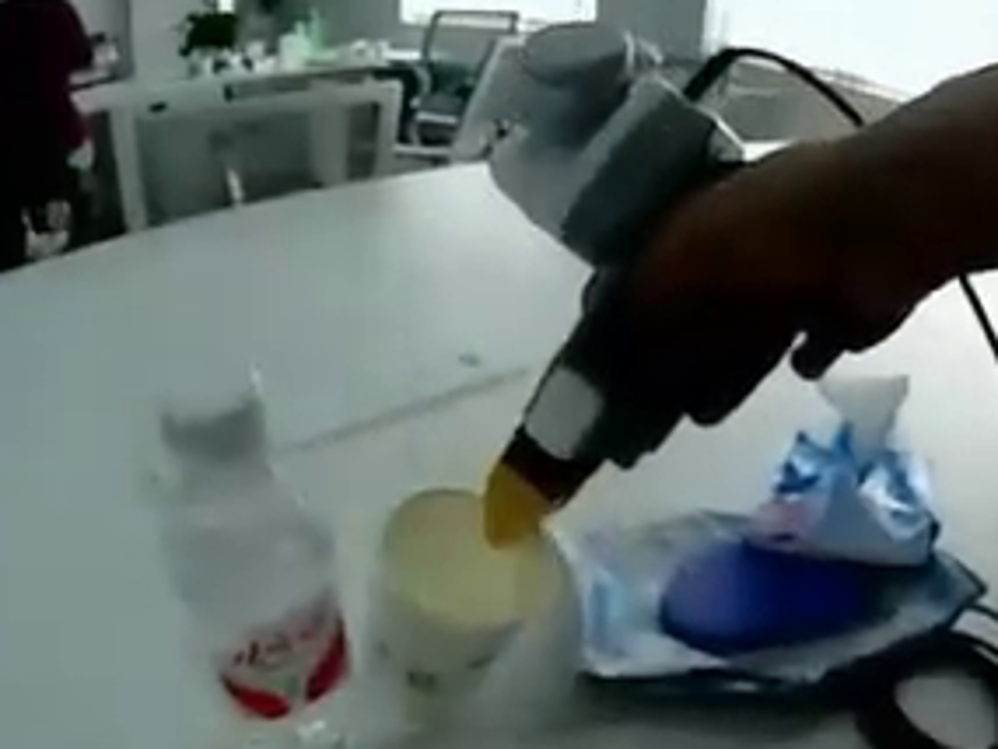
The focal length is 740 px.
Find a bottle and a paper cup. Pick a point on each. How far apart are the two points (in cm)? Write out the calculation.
Bottle: pixel (246, 544), depth ≈ 18.8 cm
Paper cup: pixel (456, 596), depth ≈ 24.8 cm
Gap in the image plane ≈ 5.5 cm
Depth gap = 24.8 - 18.8 = 6.0 cm
Distance = sqrt(gap in the image plane^2 + depth gap^2) = sqrt(5.5^2 + 6.0^2) = 8.1 cm
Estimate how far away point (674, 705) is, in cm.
31.4
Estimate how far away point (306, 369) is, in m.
0.534
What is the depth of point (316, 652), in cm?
21.9
